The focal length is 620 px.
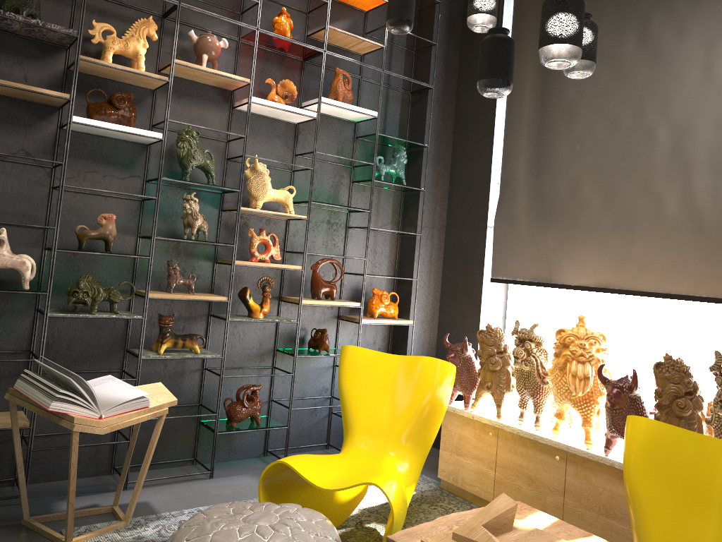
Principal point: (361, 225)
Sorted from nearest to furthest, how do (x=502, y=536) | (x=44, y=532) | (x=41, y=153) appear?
1. (x=502, y=536)
2. (x=44, y=532)
3. (x=41, y=153)

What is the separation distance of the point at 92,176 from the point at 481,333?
2.42 metres

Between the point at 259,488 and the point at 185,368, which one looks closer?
the point at 259,488

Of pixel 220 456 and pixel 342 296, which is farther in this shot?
pixel 342 296

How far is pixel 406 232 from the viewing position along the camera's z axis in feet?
15.0

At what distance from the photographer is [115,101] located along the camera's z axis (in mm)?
3437

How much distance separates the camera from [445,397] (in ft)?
10.6

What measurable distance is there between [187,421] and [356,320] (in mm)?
1298

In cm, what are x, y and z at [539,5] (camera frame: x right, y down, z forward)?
(127, -157, 443)

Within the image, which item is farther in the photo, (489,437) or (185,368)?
(185,368)

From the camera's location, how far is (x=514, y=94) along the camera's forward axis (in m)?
4.53

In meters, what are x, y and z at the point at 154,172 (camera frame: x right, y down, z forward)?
(-1.25, -0.32, 3.77)

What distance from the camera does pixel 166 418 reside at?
11.6ft

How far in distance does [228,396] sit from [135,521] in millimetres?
1110

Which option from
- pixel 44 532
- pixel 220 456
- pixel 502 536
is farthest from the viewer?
pixel 220 456

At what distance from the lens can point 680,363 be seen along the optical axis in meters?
2.77

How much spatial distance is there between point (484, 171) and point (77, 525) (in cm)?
338

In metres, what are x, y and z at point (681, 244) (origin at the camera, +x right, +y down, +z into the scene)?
(1.76, 0.10, 3.42)

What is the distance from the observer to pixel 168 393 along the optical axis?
3188 mm

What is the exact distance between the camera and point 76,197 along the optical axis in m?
3.51

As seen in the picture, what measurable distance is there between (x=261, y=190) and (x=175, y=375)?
126 centimetres

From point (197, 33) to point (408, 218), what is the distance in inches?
80.4

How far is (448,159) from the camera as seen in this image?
195 inches
